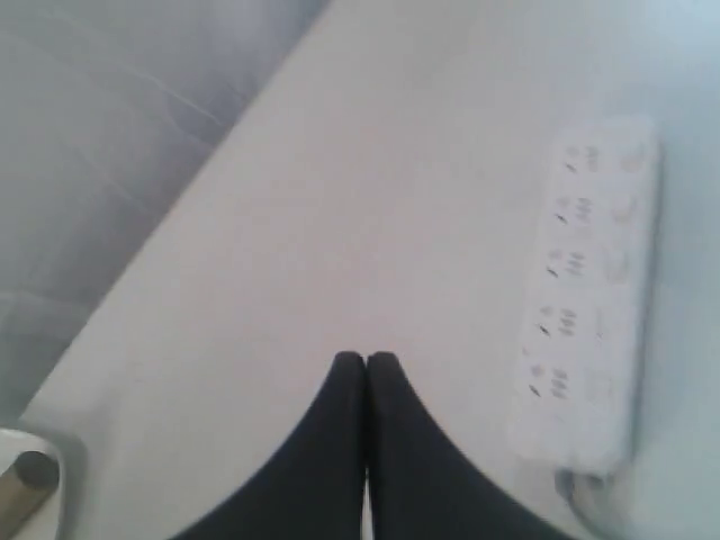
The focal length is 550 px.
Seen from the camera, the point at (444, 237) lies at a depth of 46.6 cm.
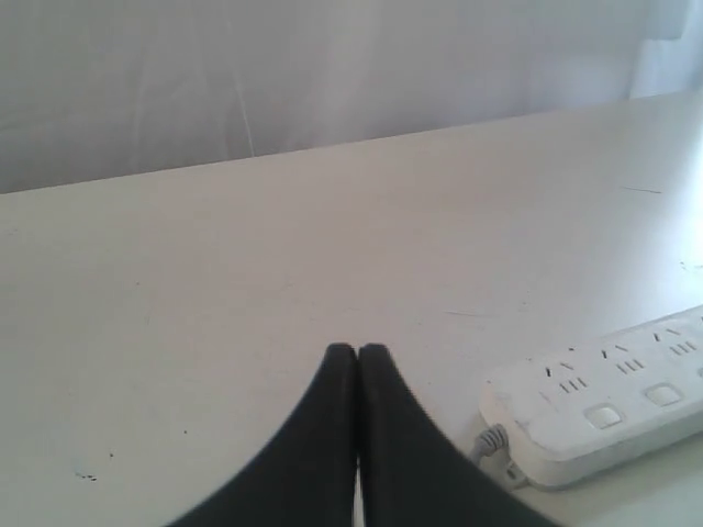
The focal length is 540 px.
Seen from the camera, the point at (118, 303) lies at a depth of 43.4 cm.
